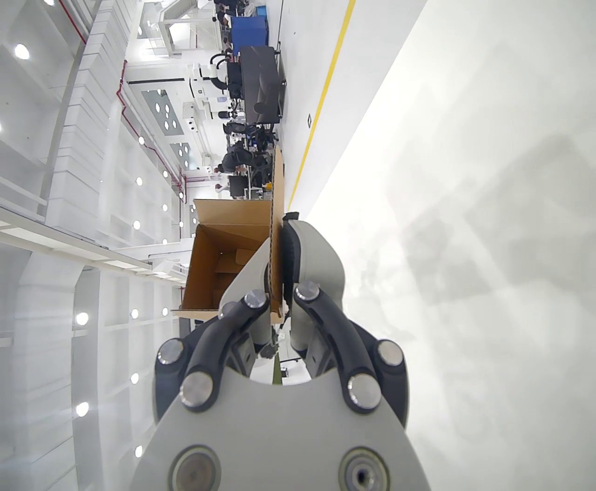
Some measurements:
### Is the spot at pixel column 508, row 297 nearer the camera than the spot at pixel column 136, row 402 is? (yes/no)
Yes.

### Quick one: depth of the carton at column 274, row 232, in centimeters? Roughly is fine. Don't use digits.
Eleven centimetres.

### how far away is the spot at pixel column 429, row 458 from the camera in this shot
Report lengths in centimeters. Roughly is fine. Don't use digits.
Twenty-six centimetres.

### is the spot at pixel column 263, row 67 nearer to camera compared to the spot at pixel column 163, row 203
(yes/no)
Yes.

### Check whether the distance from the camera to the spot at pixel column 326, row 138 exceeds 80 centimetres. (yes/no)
Yes.

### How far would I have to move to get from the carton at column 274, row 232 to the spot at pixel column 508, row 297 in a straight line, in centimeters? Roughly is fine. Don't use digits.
Nineteen centimetres.

